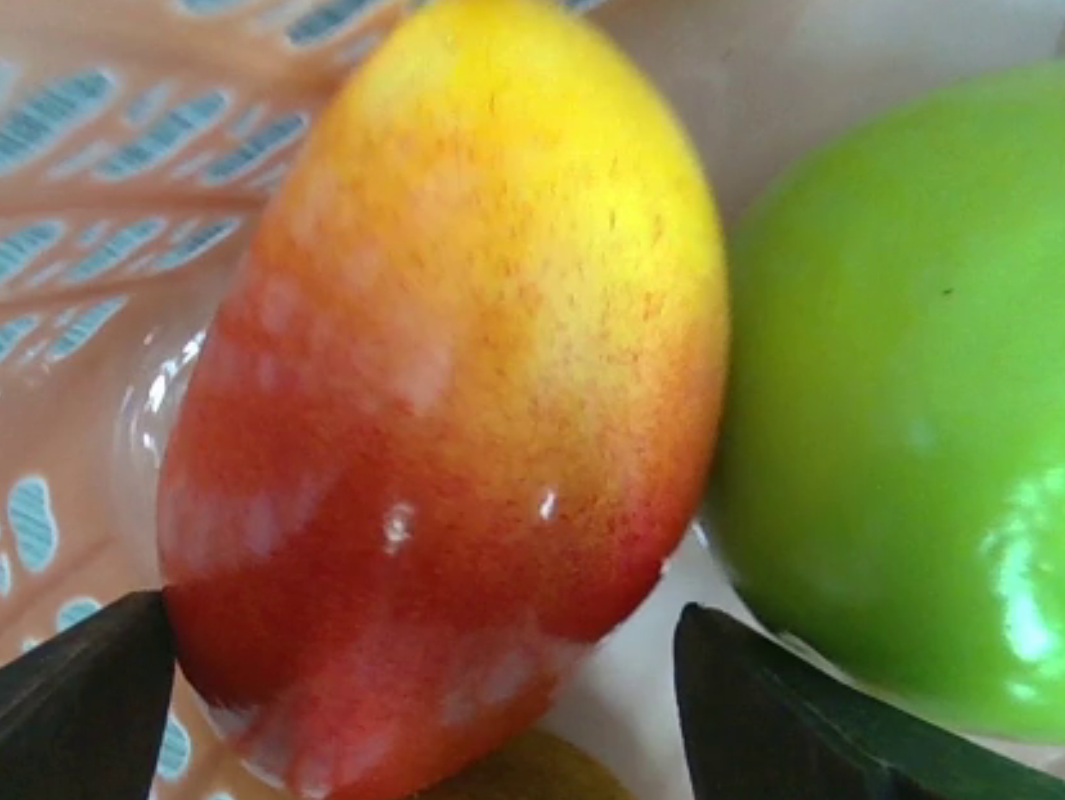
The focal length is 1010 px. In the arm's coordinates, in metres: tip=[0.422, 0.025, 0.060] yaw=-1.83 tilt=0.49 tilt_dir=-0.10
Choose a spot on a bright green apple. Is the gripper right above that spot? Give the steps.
Bright green apple: at (986, 484)
Spot straight below the gripper: (420, 617)
Offset right in the image ≈ 0.059 m
Offset up in the image ≈ 0.037 m
Image right, in the arm's axes = (cos(yaw), sin(yaw)) = (cos(-1.83), sin(-1.83)) = (-0.256, -0.967)
Image up, in the arm's axes = (-sin(yaw), cos(yaw)) = (0.967, -0.256)
Move = offset right × image right + offset up × image up = 0.059 × (-0.256, -0.967) + 0.037 × (0.967, -0.256) = (0.021, -0.067) m
Goal = tip + move = (0.422, 0.025) + (0.021, -0.067) = (0.443, -0.042) m
Distance to move = √(0.021² + (-0.067)²) = 0.070 m
Lined up (within 0.02 m)? 0.070 ≥ 0.02, so no
